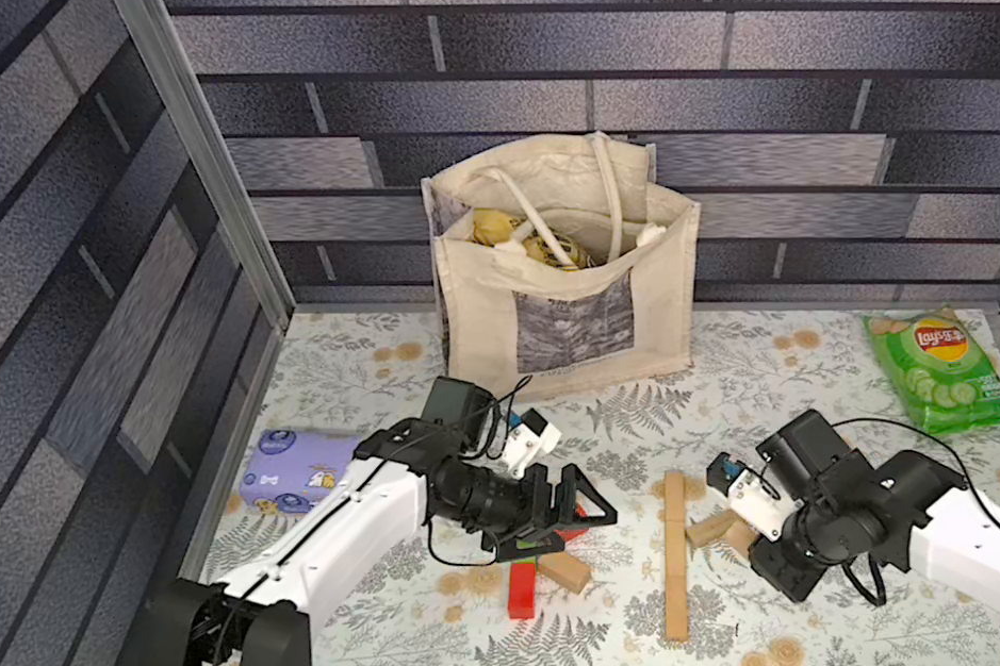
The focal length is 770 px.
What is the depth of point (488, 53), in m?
0.95
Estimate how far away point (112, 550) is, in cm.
85.6
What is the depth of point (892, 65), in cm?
97.1
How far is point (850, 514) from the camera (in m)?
0.60
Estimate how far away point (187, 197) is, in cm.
101.7
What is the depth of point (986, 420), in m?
1.06
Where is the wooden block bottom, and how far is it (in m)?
(674, 548), 0.969 m
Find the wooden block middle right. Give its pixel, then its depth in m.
(677, 588), 0.932 m
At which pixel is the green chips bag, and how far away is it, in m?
(935, 365), 1.078 m
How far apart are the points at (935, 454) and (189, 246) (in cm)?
103.9
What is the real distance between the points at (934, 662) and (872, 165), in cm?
65.8
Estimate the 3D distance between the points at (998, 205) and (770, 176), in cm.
34.6
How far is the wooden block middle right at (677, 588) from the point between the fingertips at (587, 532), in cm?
17.2
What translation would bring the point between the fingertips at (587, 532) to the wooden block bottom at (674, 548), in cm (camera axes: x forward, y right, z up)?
13.9, 10.5, -4.8
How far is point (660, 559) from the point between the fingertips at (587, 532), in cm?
16.7
